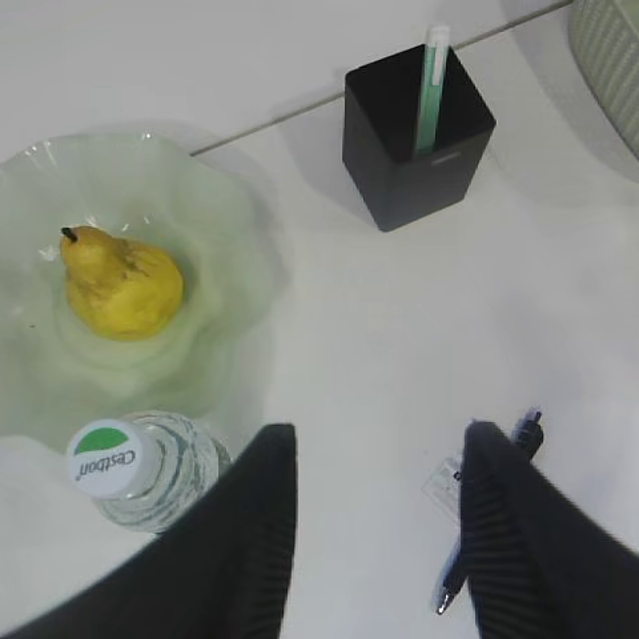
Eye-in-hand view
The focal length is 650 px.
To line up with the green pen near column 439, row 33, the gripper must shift right.
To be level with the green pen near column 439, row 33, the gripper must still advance 35.1 cm.
